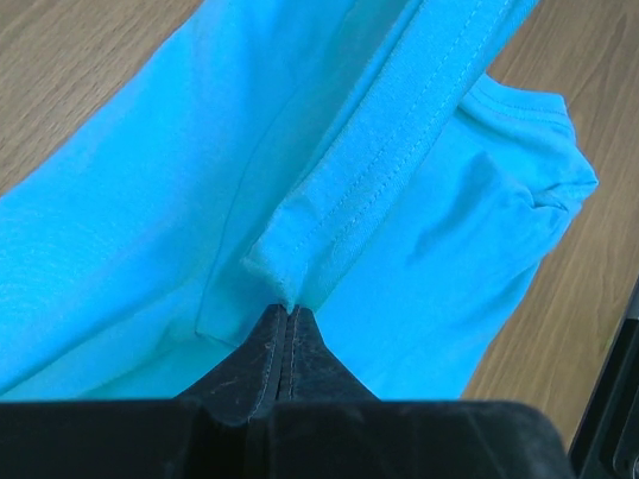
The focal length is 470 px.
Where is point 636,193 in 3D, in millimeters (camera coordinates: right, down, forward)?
(245, -36, 365)

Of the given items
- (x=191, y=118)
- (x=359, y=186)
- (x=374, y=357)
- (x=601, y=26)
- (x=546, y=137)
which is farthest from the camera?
(x=601, y=26)

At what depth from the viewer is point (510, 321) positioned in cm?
29.0

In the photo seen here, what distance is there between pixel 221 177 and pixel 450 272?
5.40 inches

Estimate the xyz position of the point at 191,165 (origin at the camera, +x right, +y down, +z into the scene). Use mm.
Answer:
(-56, -32, 204)

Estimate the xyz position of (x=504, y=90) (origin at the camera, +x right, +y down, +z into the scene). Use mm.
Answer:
(116, -93, 298)

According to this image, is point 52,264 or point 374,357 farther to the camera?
point 374,357

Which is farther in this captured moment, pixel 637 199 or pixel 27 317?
pixel 637 199

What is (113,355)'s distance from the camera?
0.584ft

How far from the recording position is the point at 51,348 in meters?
0.171

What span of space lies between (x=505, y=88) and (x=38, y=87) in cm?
25.8

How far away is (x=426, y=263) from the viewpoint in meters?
0.256

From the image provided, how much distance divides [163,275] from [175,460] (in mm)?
169

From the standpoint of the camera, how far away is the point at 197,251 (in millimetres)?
200

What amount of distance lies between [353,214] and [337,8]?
132 millimetres

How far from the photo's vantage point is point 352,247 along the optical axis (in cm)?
16.0

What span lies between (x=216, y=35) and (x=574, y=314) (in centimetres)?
28.5

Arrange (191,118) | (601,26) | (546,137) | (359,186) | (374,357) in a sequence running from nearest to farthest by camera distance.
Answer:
(359,186)
(191,118)
(374,357)
(546,137)
(601,26)

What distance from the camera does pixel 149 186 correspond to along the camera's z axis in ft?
0.641

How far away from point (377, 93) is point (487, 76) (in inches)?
5.95

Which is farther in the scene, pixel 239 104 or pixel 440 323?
pixel 440 323

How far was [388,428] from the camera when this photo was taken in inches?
1.25

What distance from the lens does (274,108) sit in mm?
222
